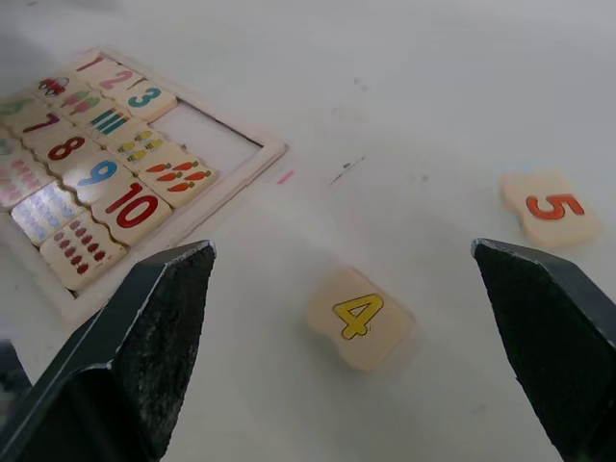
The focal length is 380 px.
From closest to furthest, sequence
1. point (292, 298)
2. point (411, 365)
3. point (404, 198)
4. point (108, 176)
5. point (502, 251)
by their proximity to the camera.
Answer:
point (502, 251) < point (411, 365) < point (292, 298) < point (404, 198) < point (108, 176)

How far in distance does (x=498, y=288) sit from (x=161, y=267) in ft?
0.250

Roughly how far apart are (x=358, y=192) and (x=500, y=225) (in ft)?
0.207

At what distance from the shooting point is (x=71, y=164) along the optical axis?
209 millimetres

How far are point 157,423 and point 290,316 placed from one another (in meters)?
0.083

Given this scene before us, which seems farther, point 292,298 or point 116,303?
point 292,298

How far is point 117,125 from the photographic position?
0.226 m

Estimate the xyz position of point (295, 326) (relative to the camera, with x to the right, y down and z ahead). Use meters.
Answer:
(-0.004, 0.037, 0.144)

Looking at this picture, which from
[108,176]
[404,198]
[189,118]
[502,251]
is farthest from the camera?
[189,118]

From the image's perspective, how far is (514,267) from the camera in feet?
0.271

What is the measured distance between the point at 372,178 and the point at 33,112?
0.227 meters

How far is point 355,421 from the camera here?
12.2cm

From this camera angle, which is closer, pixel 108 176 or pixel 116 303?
pixel 116 303

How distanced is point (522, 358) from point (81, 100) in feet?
0.922

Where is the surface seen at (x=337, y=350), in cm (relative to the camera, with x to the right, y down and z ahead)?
(1.1, 4.4, 13.7)

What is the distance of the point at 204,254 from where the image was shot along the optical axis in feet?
0.318

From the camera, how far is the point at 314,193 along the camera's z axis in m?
0.183

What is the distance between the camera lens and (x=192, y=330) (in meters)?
0.083

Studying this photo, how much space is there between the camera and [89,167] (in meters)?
0.205

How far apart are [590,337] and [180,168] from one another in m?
0.182

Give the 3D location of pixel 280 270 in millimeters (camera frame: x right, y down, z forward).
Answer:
(-11, 17, 159)

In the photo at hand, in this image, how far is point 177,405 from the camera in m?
0.074
